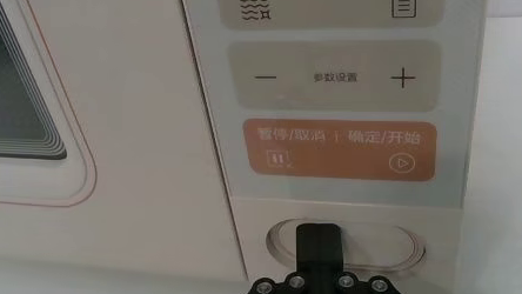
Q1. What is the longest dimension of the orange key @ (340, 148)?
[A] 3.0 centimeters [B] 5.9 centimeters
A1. B

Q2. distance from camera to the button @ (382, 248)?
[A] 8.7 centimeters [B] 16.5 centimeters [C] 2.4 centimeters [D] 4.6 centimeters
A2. B

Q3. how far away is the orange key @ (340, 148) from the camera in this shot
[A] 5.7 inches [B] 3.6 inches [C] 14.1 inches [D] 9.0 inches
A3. A

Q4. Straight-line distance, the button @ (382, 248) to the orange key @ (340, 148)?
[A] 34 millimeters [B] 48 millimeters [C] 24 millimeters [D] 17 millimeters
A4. B

